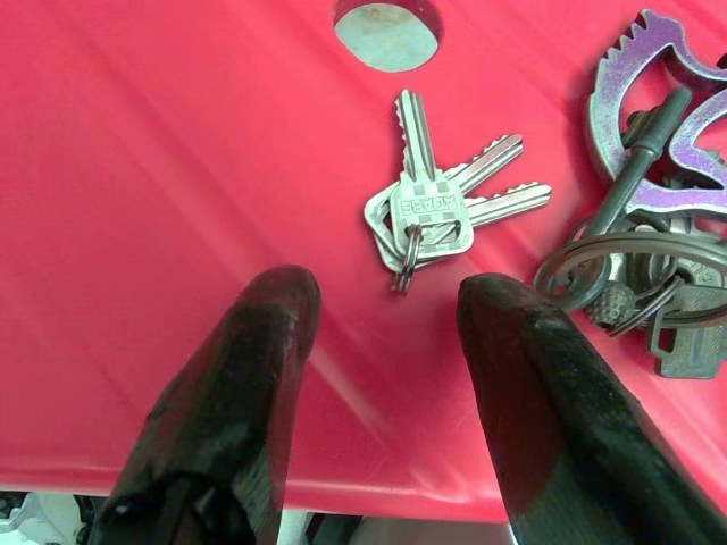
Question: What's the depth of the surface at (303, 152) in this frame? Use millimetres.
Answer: Approx. 124 millimetres.

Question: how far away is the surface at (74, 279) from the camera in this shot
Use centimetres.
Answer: Approx. 11.0 centimetres.

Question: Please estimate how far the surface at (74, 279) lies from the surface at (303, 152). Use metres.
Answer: Approx. 0.065 metres.

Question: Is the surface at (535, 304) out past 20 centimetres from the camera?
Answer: No.

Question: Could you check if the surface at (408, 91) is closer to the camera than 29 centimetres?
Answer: Yes.

